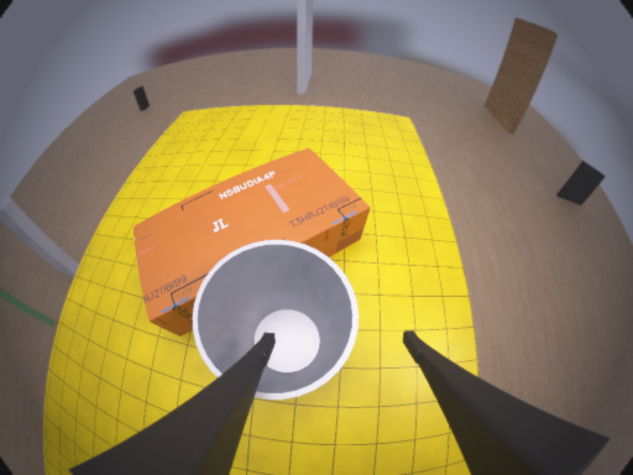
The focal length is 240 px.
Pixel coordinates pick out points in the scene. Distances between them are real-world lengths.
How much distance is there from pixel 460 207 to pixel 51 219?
3.00 metres

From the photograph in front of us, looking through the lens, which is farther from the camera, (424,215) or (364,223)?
(424,215)

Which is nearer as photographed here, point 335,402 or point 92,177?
point 335,402

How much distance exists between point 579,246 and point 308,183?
90.43 inches

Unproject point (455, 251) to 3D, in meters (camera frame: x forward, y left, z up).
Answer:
(0.255, -0.168, -0.017)

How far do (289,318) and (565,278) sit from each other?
5.957 feet

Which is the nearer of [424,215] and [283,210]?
[283,210]

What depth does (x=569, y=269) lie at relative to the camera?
97.5 cm

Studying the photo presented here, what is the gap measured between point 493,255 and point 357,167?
1142mm

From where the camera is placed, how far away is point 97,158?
1471mm

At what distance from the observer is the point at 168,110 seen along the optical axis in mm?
1861

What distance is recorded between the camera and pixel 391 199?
0.30m

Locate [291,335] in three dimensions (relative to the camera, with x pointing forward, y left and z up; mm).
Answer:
(197, 22, -86)

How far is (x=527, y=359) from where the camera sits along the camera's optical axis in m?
0.71

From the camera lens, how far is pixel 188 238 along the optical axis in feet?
0.62

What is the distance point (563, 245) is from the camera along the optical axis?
1083mm

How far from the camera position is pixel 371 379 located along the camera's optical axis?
180mm

